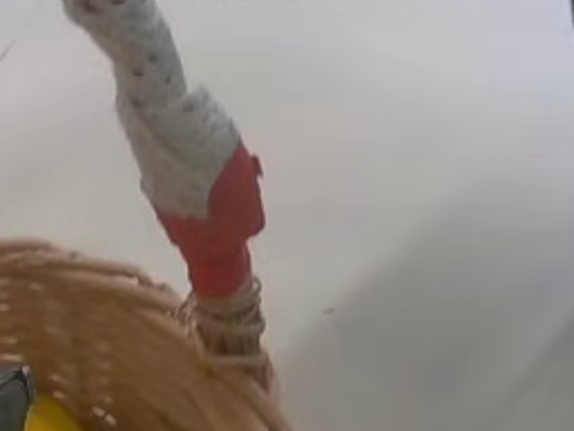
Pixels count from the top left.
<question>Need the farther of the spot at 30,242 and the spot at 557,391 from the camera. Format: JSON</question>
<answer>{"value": "spot at 557,391"}</answer>
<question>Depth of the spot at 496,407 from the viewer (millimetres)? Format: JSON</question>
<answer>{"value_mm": 331}</answer>
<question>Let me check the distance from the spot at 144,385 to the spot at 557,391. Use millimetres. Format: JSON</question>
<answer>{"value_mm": 174}</answer>
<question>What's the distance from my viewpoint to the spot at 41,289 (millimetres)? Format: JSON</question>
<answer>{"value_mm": 244}</answer>
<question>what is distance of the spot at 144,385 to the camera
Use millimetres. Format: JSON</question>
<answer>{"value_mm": 242}</answer>
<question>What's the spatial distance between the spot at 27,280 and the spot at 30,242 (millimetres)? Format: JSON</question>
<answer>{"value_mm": 11}</answer>
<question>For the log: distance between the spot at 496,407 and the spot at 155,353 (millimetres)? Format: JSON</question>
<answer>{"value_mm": 154}</answer>
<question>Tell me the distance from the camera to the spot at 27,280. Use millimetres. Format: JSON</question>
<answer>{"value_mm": 244}</answer>
